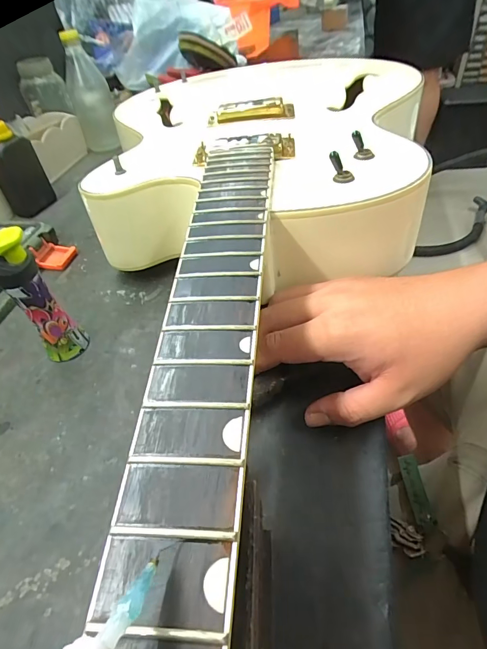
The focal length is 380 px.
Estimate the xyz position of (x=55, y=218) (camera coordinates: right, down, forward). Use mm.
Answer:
(-260, -146, 530)

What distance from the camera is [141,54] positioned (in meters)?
0.784

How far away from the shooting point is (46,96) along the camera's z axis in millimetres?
665

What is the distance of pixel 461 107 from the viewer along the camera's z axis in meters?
1.887

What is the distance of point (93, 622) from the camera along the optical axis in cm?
12.2

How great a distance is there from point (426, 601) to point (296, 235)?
1.124 ft

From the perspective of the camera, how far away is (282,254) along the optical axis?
11.86 inches

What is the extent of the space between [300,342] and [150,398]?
113 millimetres

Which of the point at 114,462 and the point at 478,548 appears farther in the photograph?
the point at 478,548

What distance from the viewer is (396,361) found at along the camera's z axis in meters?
0.238

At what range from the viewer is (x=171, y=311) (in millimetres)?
212

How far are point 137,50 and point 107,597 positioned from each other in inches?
36.96

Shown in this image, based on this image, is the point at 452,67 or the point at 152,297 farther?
the point at 452,67

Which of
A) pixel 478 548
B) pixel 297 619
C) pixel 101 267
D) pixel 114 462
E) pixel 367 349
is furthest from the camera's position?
pixel 101 267

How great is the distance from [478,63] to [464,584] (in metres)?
2.381

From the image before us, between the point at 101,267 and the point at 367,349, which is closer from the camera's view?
the point at 367,349

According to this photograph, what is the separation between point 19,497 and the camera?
26.0 cm

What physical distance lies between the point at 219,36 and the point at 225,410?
1.026 metres

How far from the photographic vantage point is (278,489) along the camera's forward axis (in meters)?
0.247

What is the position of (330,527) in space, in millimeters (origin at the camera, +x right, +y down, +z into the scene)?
(52, 120, 228)

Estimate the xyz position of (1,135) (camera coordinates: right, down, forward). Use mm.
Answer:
(-309, -242, 489)

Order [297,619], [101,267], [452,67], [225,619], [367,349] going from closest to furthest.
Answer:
[225,619] < [297,619] < [367,349] < [101,267] < [452,67]

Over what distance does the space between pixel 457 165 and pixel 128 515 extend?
209.4cm
